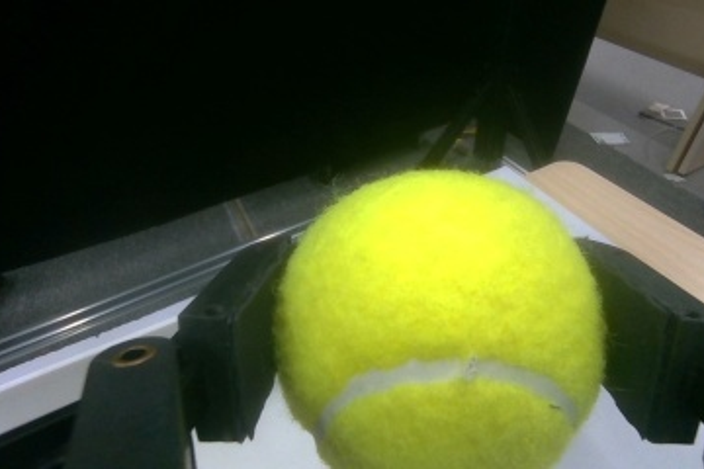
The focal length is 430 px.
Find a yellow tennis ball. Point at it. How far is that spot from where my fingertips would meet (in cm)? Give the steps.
Where the fingertips would meet: pixel (426, 258), depth ≈ 11.2 cm
Yellow tennis ball: pixel (440, 321), depth ≈ 6.8 cm
Forward = object depth − fingertip depth = 6.8 − 11.2 = -4.4 cm
Right of the fingertips ≈ -0.1 cm
Down from the fingertips ≈ 0.7 cm
Distance = √(forward² + right² + down²) = √((-4.4)² + (-0.1)² + 0.7²) = 4.5 cm
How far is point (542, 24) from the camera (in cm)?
114.1
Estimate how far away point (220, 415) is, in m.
0.07
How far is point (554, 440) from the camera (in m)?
0.07
